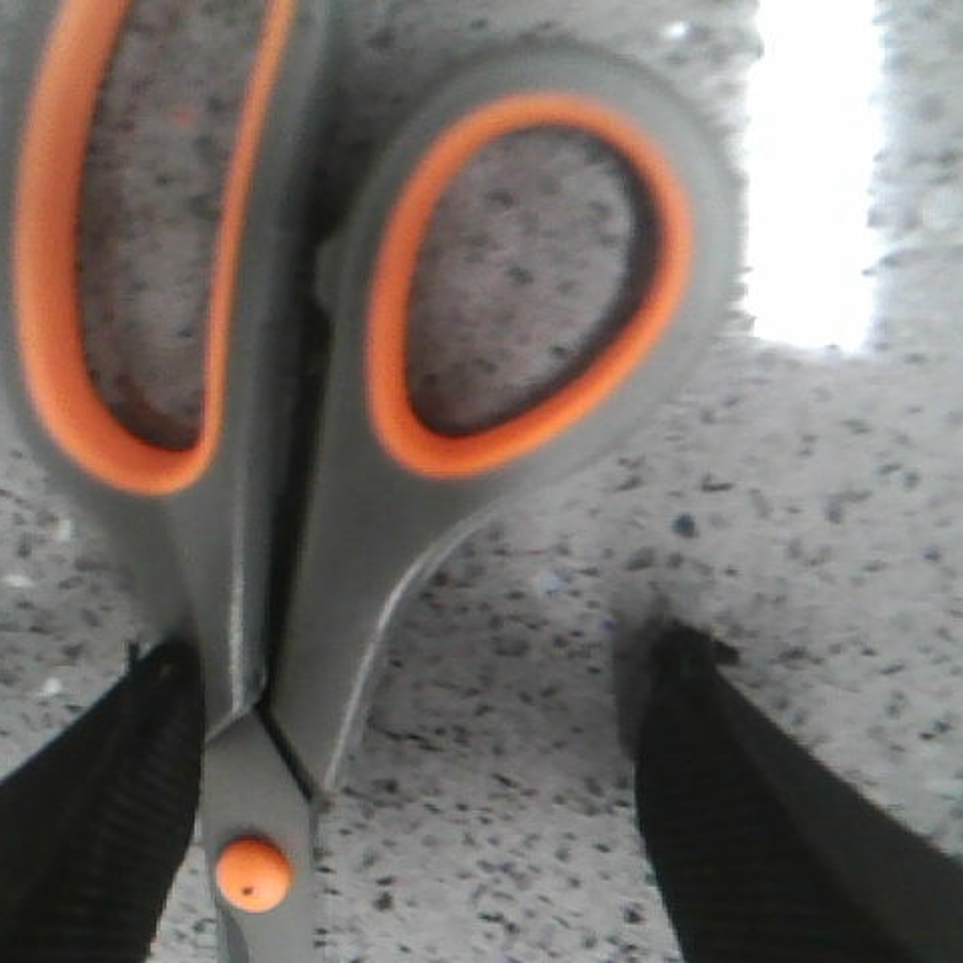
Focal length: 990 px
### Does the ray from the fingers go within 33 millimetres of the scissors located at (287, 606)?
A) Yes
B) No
A

